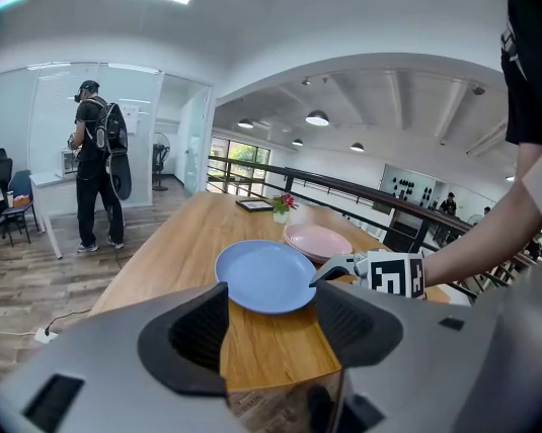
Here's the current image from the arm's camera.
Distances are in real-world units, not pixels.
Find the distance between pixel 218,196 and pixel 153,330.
approximately 92 centimetres
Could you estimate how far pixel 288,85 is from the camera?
approximately 326 centimetres
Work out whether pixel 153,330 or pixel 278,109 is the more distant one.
pixel 278,109
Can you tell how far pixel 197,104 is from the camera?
approximately 263 centimetres
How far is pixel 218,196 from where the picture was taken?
approximately 90 centimetres
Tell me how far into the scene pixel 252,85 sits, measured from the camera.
approximately 179 centimetres
